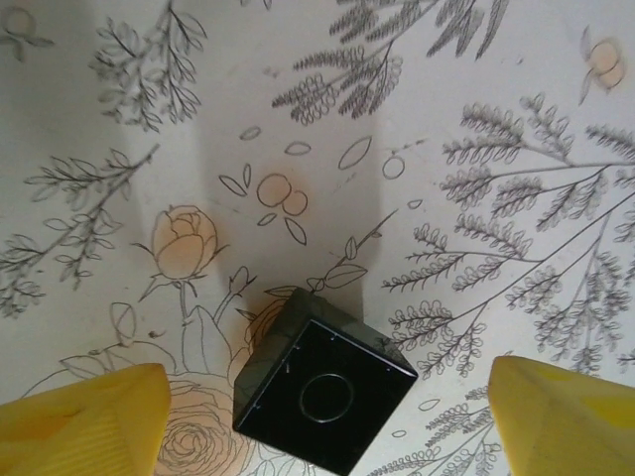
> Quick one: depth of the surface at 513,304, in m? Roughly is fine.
roughly 0.12 m
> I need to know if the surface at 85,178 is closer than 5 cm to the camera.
no
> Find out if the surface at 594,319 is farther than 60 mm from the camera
yes
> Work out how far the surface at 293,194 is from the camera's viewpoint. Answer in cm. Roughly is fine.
roughly 10 cm
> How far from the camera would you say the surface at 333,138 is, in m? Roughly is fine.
roughly 0.10 m
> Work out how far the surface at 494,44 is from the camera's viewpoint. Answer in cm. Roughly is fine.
roughly 10 cm
